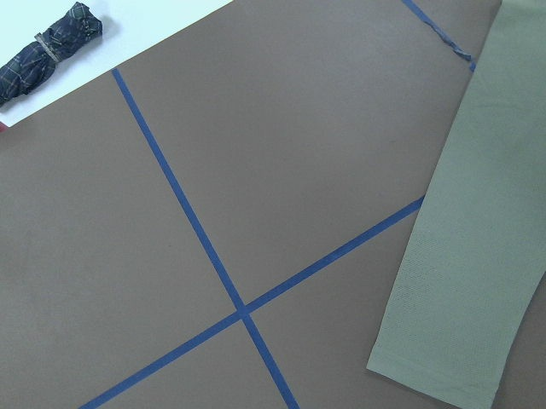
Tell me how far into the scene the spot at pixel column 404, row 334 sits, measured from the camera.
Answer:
410 millimeters.
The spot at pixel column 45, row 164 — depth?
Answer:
537 millimeters.
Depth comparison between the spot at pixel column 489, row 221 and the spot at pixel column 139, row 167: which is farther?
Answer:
The spot at pixel column 139, row 167.
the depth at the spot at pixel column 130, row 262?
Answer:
474 millimeters.
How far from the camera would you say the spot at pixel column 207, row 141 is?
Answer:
517 millimeters.
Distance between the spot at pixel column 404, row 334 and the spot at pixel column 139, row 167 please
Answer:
376 millimeters.
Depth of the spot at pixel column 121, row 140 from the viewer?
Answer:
534 millimeters.
